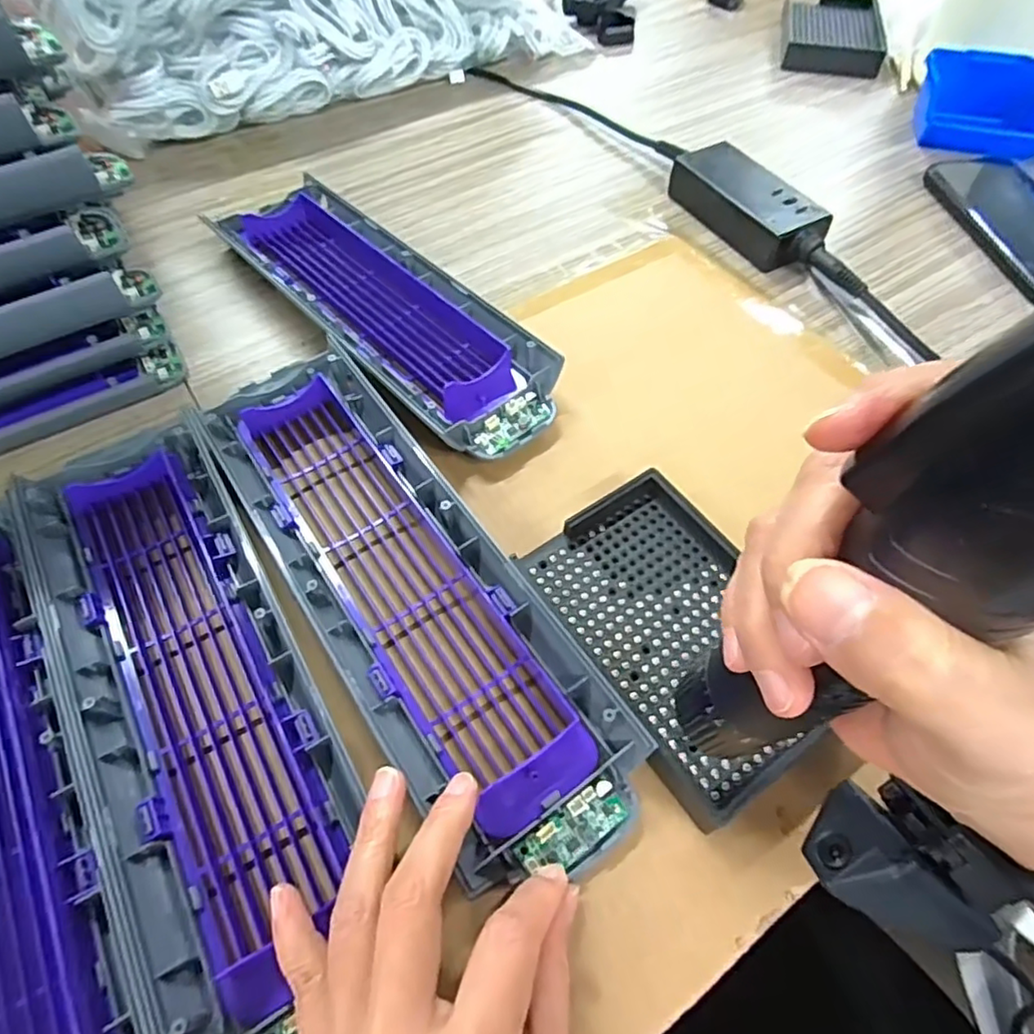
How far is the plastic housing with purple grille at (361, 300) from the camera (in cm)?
38.5
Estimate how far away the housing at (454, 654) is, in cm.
28.9
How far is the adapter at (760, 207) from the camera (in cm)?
45.1
